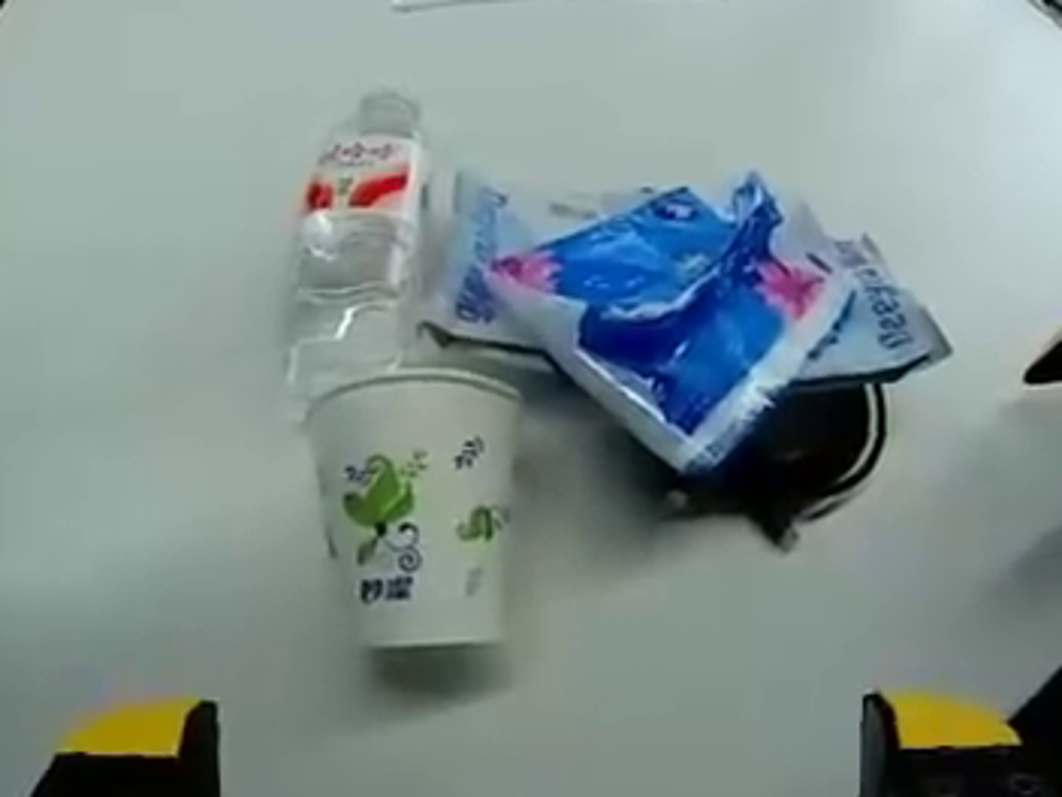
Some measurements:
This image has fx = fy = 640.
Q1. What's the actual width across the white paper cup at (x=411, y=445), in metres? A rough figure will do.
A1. About 0.06 metres across.

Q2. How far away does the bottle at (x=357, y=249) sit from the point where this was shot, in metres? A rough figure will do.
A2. 0.23 metres.

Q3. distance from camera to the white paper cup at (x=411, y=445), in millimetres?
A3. That's 185 millimetres.

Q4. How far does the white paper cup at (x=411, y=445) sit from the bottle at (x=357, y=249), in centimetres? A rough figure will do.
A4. It comes to 9 centimetres.

